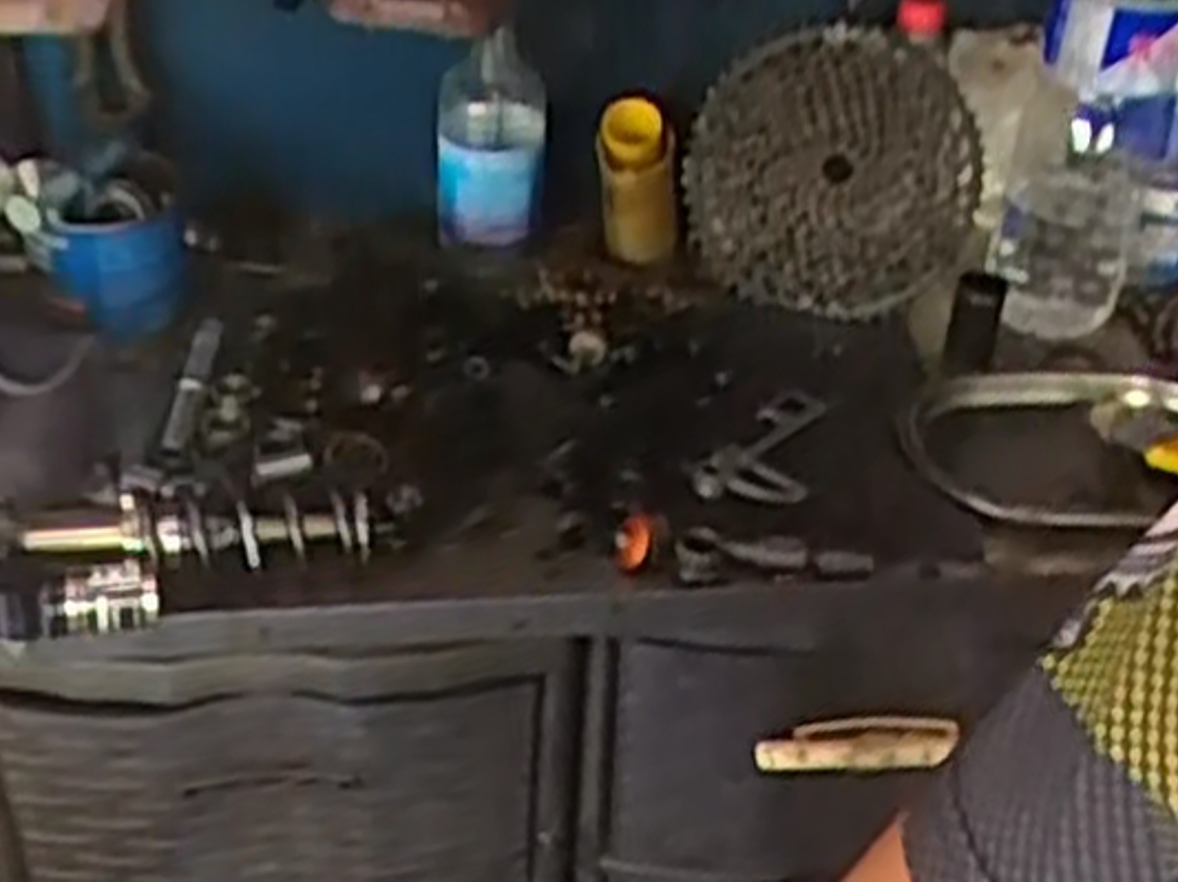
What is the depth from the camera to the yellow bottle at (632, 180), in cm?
113.6
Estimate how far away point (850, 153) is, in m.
1.056
